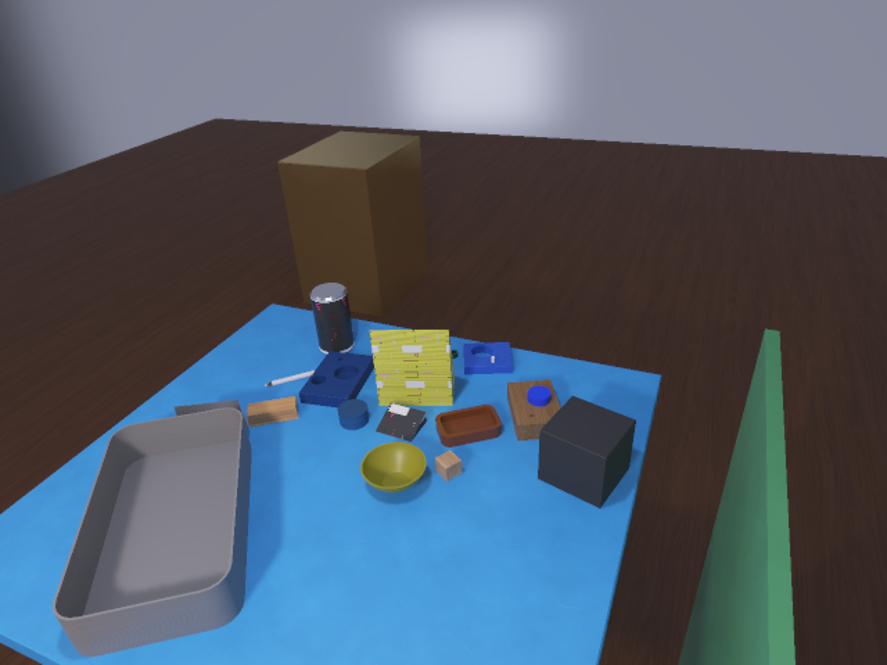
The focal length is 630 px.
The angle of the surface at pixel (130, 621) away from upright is 0°.
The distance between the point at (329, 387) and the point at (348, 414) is 8.9 cm.
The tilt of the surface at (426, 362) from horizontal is 90°.
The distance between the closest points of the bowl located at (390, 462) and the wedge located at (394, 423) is 5.2 cm.
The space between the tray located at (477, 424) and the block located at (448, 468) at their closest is 3.3 cm.
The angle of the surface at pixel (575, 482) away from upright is 0°.
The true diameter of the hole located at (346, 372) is 4.3 cm.
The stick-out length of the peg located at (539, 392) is 1.3 cm.
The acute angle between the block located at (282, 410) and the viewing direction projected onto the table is 79°.
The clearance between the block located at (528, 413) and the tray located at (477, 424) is 2.0 cm.
